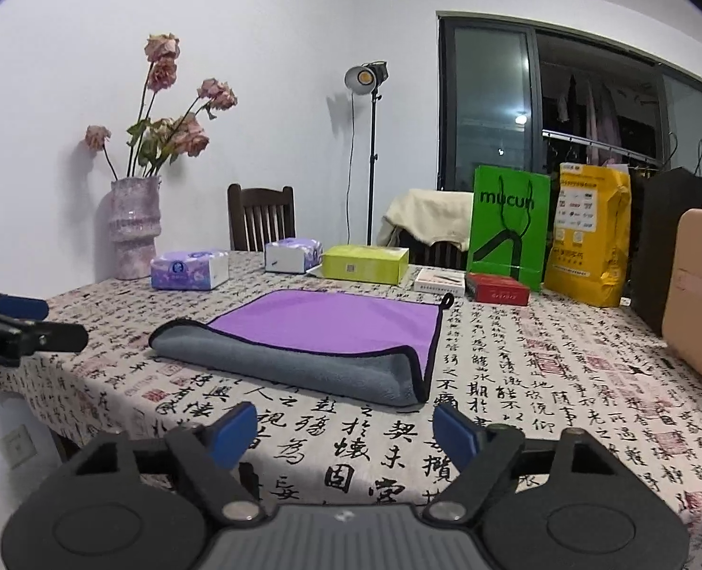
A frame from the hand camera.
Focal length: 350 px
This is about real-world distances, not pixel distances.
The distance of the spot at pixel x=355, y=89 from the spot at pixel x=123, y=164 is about 56.8 in.
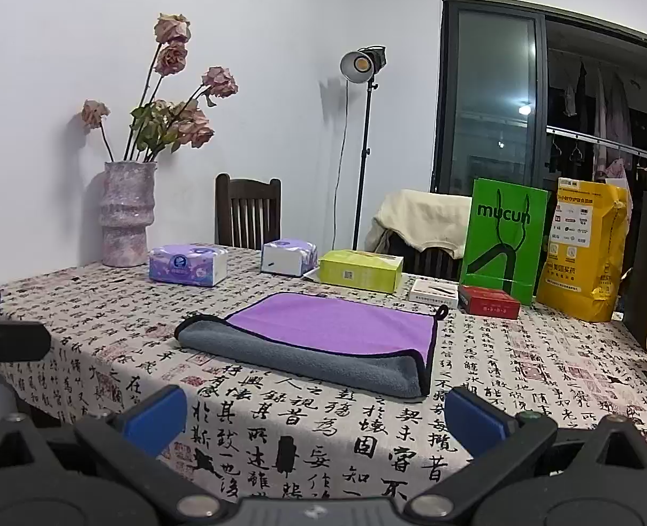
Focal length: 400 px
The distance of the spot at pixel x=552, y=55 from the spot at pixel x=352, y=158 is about 96.6 in.
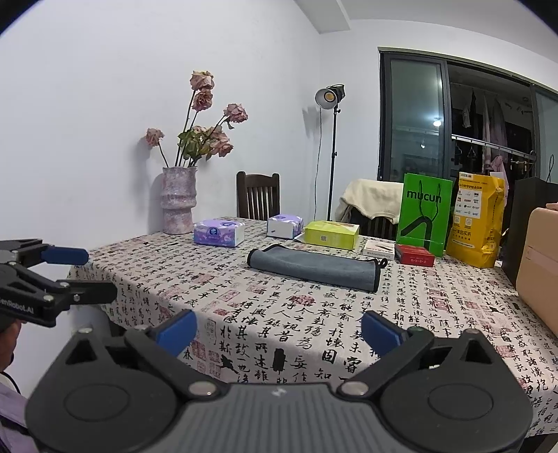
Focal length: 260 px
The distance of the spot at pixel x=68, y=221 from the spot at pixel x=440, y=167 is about 101.4 in.
